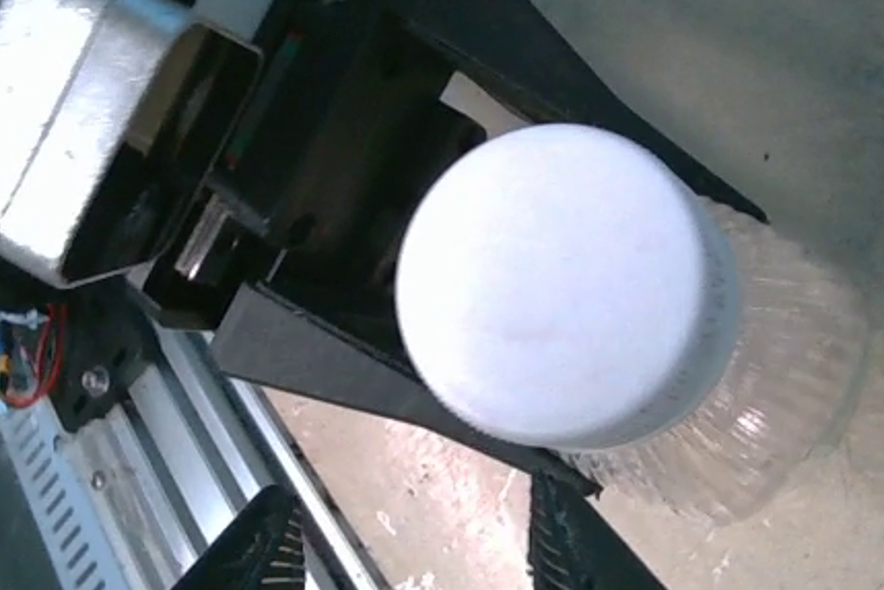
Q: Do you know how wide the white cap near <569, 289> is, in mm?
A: approx. 41 millimeters
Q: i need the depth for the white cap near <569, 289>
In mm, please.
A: approx. 93 millimeters
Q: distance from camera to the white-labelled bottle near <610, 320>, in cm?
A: approx. 9.1 centimeters
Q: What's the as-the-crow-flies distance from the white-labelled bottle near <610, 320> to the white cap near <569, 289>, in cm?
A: approx. 0.6 centimeters
